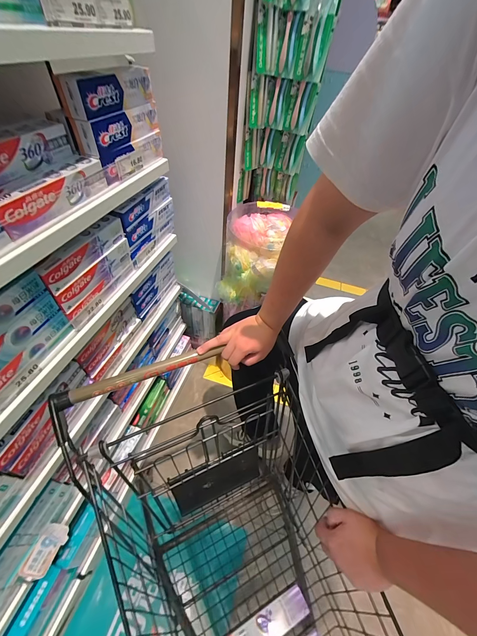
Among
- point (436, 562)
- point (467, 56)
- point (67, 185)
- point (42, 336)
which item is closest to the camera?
point (467, 56)

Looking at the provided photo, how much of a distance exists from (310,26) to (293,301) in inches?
27.51

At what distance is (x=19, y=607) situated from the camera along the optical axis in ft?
2.08

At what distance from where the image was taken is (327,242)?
371mm

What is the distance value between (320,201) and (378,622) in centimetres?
70.8

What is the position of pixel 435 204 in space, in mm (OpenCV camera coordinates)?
(153, -89, 197)

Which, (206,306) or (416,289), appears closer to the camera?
(416,289)

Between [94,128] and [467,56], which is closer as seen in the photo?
[467,56]

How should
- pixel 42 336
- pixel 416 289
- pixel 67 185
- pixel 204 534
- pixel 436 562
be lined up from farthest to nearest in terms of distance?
1. pixel 204 534
2. pixel 42 336
3. pixel 67 185
4. pixel 436 562
5. pixel 416 289

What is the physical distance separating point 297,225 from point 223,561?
0.85 m

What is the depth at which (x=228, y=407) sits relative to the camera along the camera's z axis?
1371 millimetres

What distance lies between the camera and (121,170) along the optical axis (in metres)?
0.55

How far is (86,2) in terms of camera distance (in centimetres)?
38.5

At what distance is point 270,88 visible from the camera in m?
0.71

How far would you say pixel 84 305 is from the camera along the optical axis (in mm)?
563

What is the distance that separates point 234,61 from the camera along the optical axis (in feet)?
2.09

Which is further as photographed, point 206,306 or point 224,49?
point 206,306

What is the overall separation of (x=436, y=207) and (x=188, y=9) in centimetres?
53.6

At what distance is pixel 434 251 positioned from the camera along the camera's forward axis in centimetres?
20.3

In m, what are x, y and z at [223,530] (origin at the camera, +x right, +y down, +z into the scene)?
(-0.042, 0.600, 0.712)

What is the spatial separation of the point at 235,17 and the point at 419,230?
70.3 cm

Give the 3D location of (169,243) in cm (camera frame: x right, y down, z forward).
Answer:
(-22.5, -24.6, 83.0)

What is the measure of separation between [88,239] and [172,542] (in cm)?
82.3
